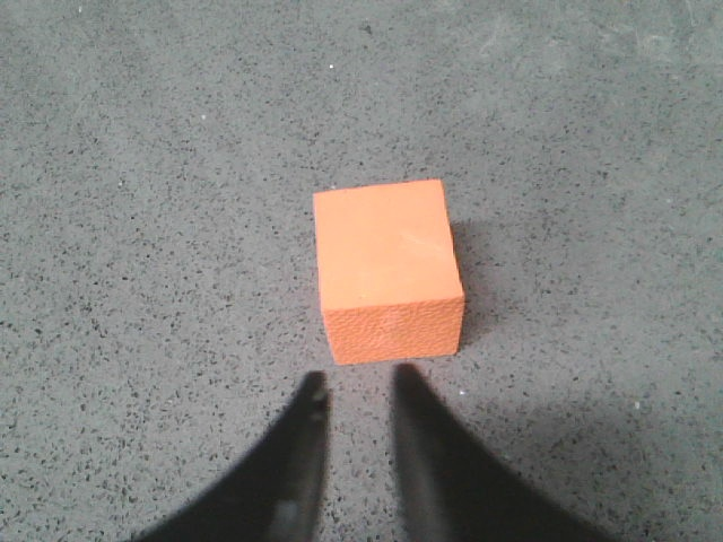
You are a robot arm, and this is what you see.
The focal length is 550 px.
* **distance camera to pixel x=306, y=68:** 40 centimetres
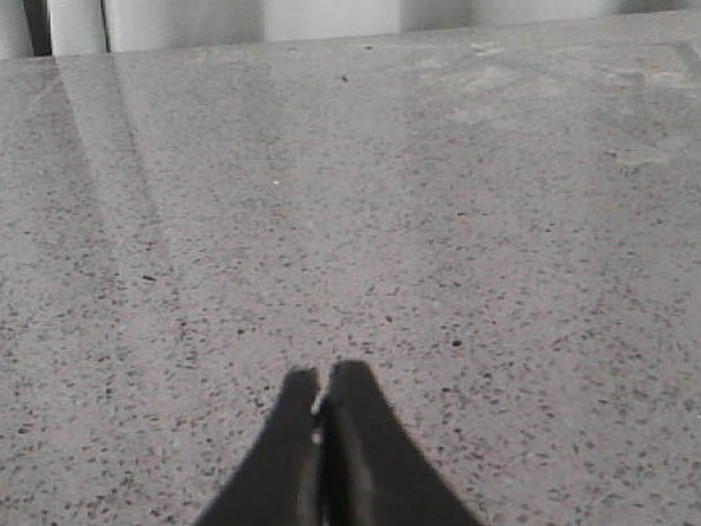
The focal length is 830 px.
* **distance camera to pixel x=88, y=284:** 33 centimetres
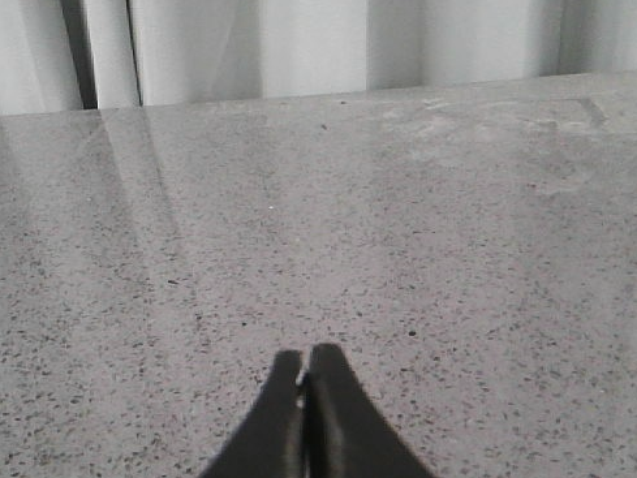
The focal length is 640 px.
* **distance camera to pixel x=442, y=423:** 23 centimetres
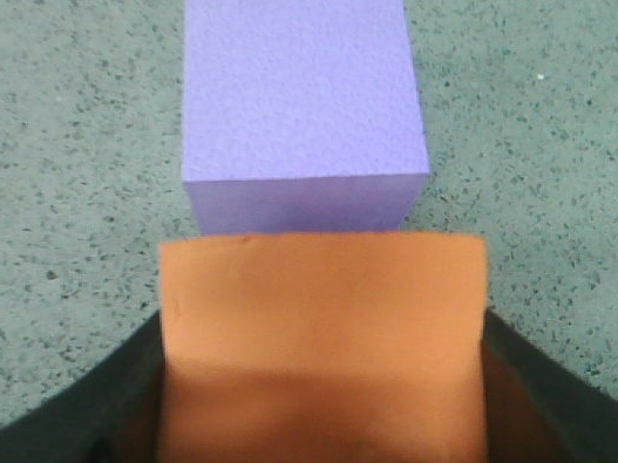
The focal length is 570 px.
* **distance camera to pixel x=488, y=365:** 10 centimetres
